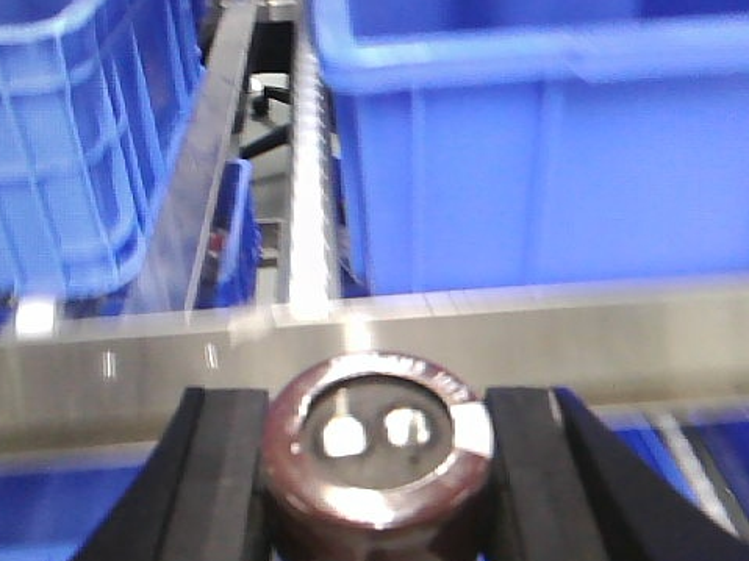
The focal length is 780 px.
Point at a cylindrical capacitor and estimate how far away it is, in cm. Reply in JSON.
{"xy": [377, 439], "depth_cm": 9.9}
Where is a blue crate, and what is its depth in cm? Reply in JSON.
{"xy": [605, 80], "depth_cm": 37.8}
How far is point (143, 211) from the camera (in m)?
0.520
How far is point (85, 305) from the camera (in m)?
0.499
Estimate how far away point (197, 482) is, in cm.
9.1
